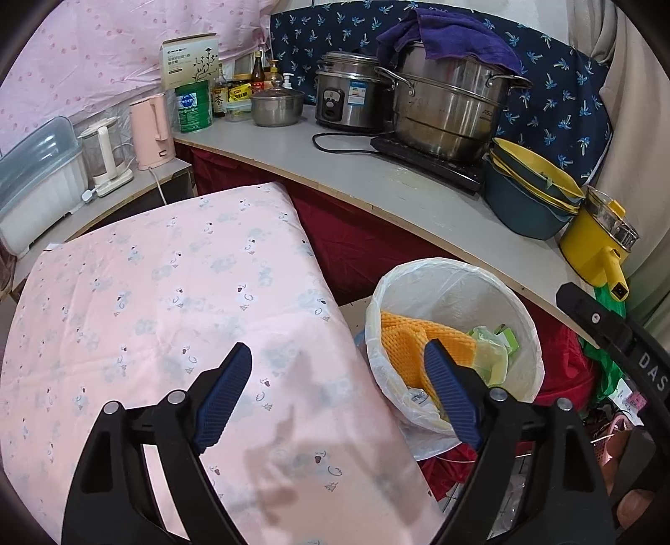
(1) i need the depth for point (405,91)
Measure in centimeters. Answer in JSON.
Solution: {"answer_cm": 45.0}
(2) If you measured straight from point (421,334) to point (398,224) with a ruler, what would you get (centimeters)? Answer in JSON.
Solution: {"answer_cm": 20.3}
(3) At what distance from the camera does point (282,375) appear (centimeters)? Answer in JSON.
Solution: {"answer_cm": 23.8}
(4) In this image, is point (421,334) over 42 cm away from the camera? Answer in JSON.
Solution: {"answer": false}
